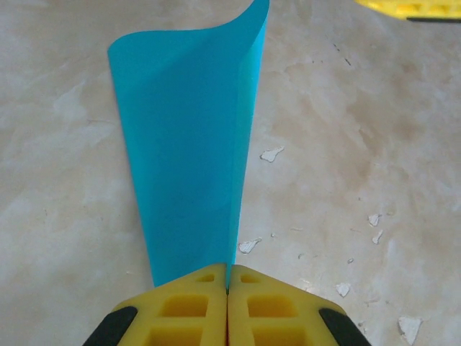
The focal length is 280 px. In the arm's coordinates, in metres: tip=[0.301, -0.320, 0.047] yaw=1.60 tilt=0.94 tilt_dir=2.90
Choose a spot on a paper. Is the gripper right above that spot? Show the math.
Paper: pixel (189, 144)
Going straight down, the gripper lands at: (202, 285)
Error right in the picture ≈ -0.011 m
Error up in the picture ≈ 0.064 m
Picture right, in the arm's axes = (cos(yaw), sin(yaw)) = (cos(1.60), sin(1.60)) = (-0.029, 1.000)
Picture up, in the arm's axes = (-sin(yaw), cos(yaw)) = (-1.000, -0.029)
Move = error right × picture right + error up × picture up = -0.011 × (-0.029, 1.000) + 0.064 × (-1.000, -0.029) = (-0.064, -0.013) m
New position = tip + move = (0.301, -0.320) + (-0.064, -0.013) = (0.237, -0.333) m
Length of the move = √((-0.064)² + (-0.013)²) = 0.065 m
Lined up (within 0.02 m)? 0.065 ≥ 0.02, so no
